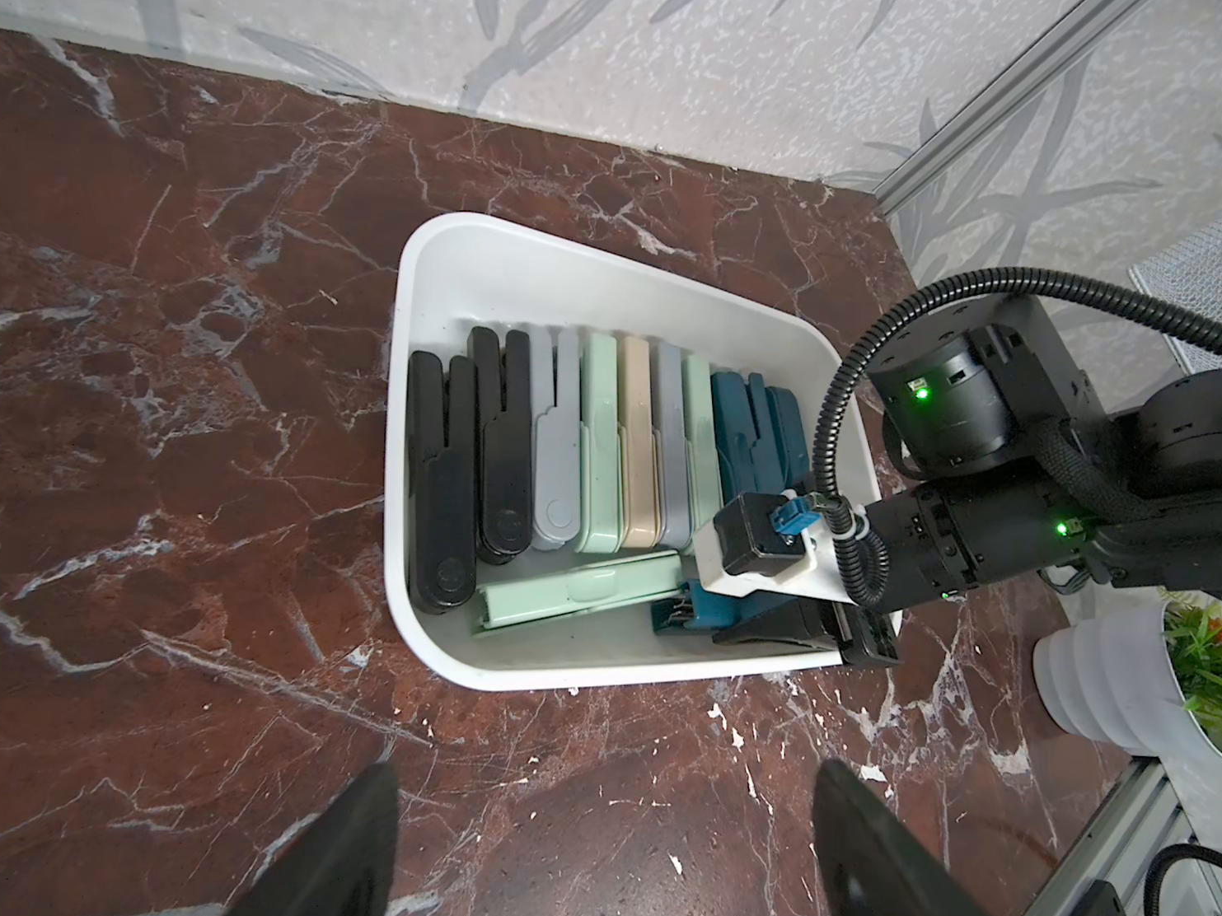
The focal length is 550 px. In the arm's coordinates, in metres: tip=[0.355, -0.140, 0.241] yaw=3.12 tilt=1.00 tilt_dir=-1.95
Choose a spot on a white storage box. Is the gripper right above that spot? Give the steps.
White storage box: pixel (489, 272)
Spot straight below the gripper: (391, 768)
Offset right in the picture ≈ 0.012 m
Offset up in the picture ≈ 0.268 m
Picture right, in the arm's axes = (cos(yaw), sin(yaw)) = (cos(3.12), sin(3.12)) = (-1.000, 0.022)
Picture up, in the arm's axes = (-sin(yaw), cos(yaw)) = (-0.022, -1.000)
Move = offset right × picture right + offset up × picture up = 0.012 × (-1.000, 0.022) + 0.268 × (-0.022, -1.000) = (-0.018, -0.268) m
New position = tip + move = (0.355, -0.140) + (-0.018, -0.268) = (0.337, -0.408) m
Distance to move = √((-0.018)² + (-0.268)²) = 0.269 m
Lined up (within 0.02 m)? 0.269 ≥ 0.02, so no
